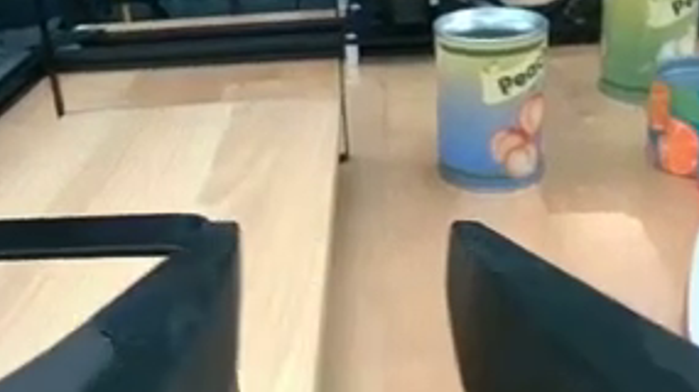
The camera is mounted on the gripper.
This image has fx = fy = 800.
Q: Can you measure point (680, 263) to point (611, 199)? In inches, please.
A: Approximately 2.7 inches.
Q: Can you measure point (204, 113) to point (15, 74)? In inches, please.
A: Approximately 11.8 inches.
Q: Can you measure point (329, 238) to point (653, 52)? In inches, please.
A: Approximately 13.1 inches.
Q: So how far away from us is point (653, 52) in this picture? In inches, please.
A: The depth is 23.1 inches.
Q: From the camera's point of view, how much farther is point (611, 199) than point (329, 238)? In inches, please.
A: Looks like 4.2 inches.
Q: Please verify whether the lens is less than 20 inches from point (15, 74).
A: Nope.
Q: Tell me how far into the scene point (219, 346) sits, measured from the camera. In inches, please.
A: About 3.4 inches.
